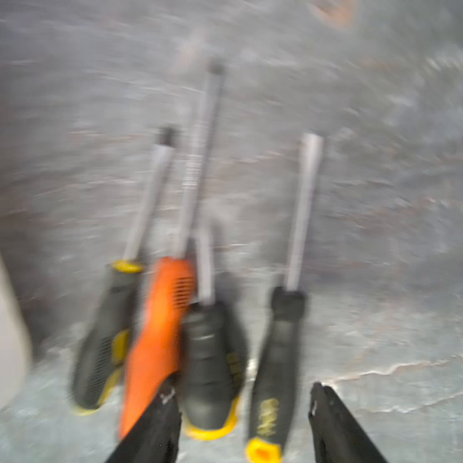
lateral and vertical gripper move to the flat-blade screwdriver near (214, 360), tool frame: Left 15 millimeters / down 23 millimeters
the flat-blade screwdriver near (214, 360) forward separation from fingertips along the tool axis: 40 millimeters
